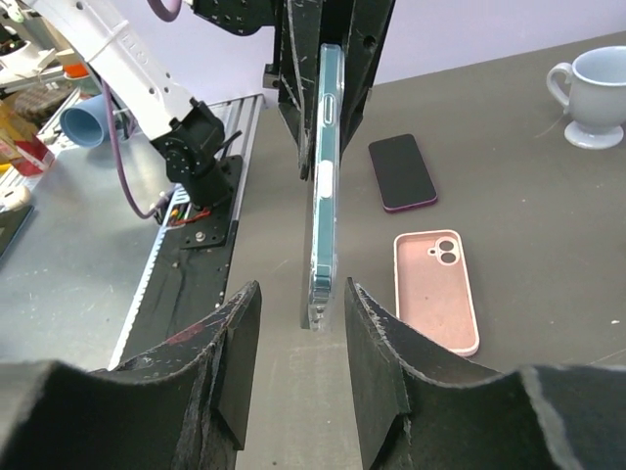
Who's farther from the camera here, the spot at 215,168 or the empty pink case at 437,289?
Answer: The spot at 215,168
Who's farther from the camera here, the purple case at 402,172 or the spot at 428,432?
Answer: The purple case at 402,172
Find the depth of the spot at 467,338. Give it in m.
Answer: ~0.369 m
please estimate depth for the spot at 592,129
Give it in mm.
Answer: ~481 mm
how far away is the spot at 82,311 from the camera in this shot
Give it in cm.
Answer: ~51.3 cm
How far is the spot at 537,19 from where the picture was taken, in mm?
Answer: ~668 mm
